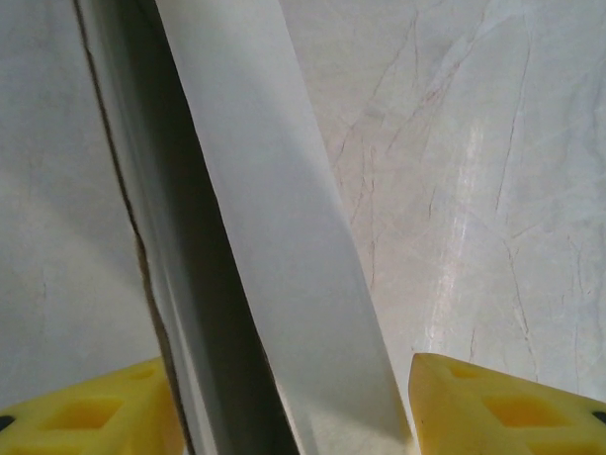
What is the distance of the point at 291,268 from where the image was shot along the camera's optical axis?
8.3 cm

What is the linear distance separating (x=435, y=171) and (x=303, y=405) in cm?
17.2

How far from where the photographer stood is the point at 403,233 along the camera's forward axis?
218mm

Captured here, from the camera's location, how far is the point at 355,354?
8.4 centimetres

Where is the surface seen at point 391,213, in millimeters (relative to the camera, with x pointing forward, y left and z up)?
(218, -50, 8)

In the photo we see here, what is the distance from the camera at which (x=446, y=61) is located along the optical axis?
222mm

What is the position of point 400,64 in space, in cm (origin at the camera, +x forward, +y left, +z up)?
(22.0, -5.6, 9.2)

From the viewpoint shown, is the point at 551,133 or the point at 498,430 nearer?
the point at 498,430

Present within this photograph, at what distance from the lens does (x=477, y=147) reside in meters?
0.222

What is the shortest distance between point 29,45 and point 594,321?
35.4 centimetres

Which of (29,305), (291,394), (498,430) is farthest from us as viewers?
(29,305)

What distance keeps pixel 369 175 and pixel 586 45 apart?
0.150m

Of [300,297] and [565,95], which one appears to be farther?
[565,95]

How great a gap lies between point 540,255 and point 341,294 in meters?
0.188

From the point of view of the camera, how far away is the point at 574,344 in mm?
222

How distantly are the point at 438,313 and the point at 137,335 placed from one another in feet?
0.546

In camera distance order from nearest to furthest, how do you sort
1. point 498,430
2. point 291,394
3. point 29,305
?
1. point 498,430
2. point 291,394
3. point 29,305

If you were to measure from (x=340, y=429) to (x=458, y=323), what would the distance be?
159 mm

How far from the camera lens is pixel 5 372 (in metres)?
0.205

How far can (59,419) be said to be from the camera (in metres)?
0.065

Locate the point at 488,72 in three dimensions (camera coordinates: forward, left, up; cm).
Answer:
(22.3, -10.7, 8.9)

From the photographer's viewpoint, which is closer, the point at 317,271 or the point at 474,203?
the point at 317,271

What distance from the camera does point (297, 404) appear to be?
0.081 metres
